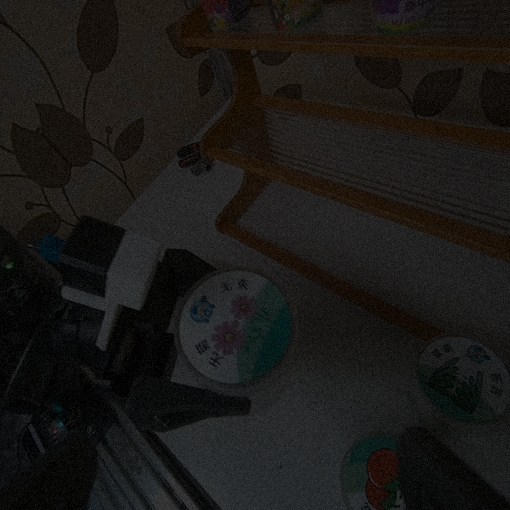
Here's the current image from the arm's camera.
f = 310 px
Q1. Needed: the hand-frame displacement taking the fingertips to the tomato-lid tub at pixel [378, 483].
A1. 12.2 cm to the right; 19.3 cm down; 10.9 cm forward

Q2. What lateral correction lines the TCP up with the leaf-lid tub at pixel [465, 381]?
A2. 21.2 cm to the right

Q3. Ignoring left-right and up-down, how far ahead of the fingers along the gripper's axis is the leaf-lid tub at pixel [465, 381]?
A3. About 16.1 cm

